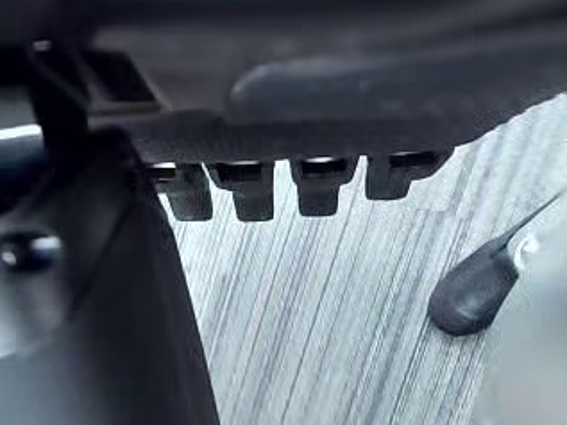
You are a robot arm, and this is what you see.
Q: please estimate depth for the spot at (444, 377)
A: 57.3 cm or so.
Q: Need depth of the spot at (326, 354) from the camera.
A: About 61.6 cm from the camera.
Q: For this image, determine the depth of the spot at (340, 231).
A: Around 63.3 cm.
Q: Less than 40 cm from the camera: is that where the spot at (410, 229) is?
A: Nope.
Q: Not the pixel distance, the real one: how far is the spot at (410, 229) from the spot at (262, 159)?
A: They're about 54.1 cm apart.
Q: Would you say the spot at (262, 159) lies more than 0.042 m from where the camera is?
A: Yep.
